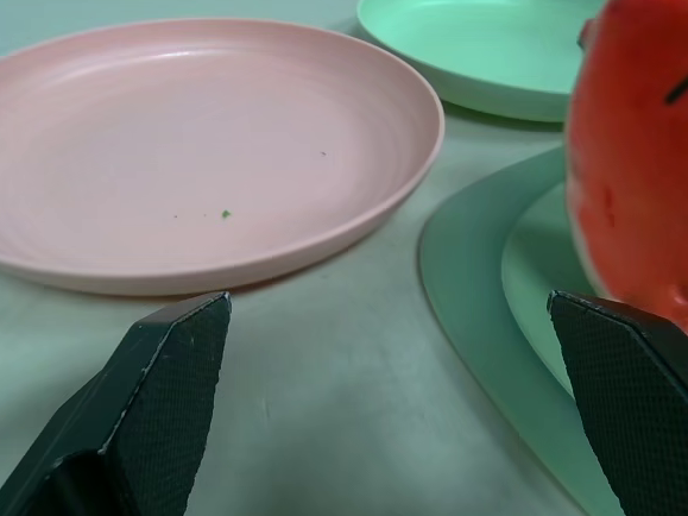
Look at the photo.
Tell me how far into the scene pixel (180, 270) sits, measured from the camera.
It's about 135mm away.
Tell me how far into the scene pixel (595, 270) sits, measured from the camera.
It's about 128mm away.
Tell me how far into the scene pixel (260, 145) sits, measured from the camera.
It's about 212mm away.
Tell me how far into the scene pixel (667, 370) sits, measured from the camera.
It's about 65mm away.
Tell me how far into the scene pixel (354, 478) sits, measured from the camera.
It's about 110mm away.
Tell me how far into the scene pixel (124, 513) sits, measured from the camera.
It's about 60mm away.
